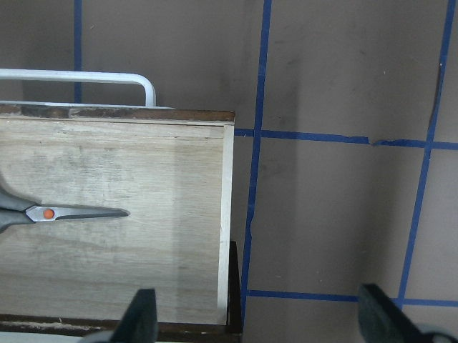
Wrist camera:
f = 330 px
- My fingers need to get to the drawer at pixel x=225, y=215. Left or right, up or down, forward or back, by how much each? Round it.
- Left 2 cm, up 0 cm and forward 15 cm.
- Please say whether the blades at pixel x=65, y=211 lies to the right of the robot's hand.
- No.
- Given the gripper's current pointing direction, how far ahead of the fingertips is the blades at pixel x=65, y=211? Round it.
- Roughly 19 cm.
